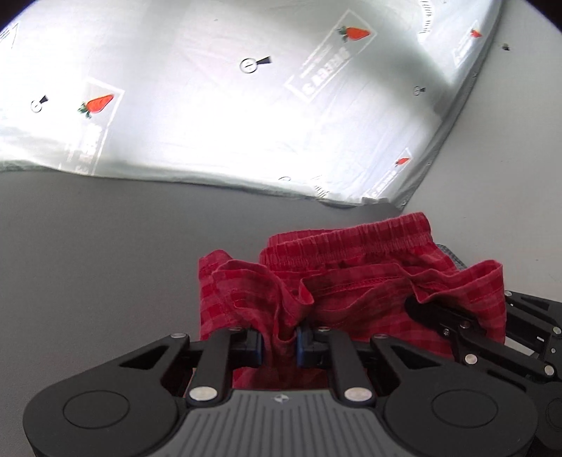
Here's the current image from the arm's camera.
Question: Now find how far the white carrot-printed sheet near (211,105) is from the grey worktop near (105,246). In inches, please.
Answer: I get 11.8 inches.

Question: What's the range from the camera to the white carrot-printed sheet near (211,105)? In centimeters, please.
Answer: Close to 40.8 centimeters.

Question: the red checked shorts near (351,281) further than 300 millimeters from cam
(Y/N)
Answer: N

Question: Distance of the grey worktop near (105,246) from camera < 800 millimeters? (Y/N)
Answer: Y

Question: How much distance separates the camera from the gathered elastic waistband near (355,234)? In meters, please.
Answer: Its depth is about 0.160 meters.

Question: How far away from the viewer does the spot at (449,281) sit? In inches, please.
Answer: Its depth is about 4.9 inches.

